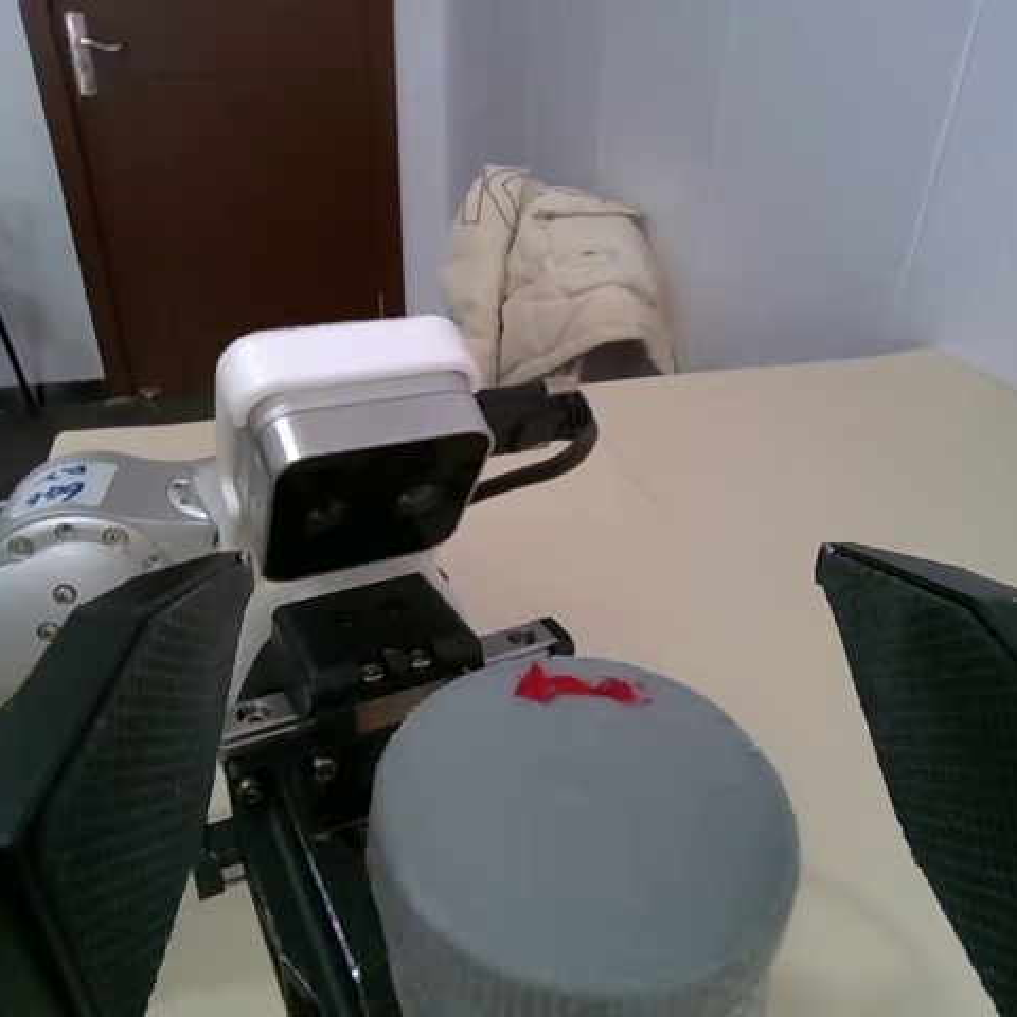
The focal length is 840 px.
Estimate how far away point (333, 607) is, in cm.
18.1
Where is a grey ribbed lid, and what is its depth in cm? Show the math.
Location: (583, 857)
Opposite edges: (369, 836), (795, 836)
Size in the image = 795 - 369 = 426 px
Physical size ≈ 4.3 cm
Depth = focal length * physical size / size in the image = 840 * 4.3 / 426 = 8.5 cm
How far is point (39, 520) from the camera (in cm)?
20.8
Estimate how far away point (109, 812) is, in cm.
6.4
